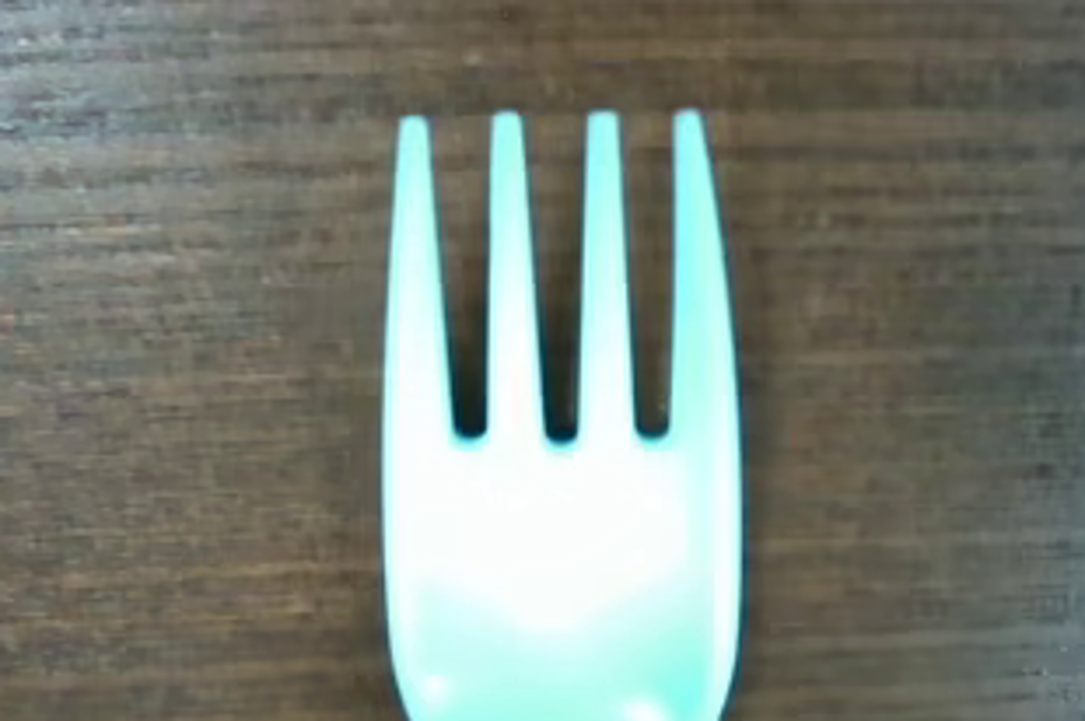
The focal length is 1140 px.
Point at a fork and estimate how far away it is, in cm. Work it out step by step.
Location: (561, 547)
Edge pixels: (386, 603), (740, 603)
Size in pixels = 740 - 386 = 354 px
Real size ≈ 2.5 cm
Depth = focal length · real size / size in pixels = 1140 · 2.5 / 354 = 8.1 cm
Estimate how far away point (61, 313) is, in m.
0.077
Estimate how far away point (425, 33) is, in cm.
7.2
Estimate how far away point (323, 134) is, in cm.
7.4
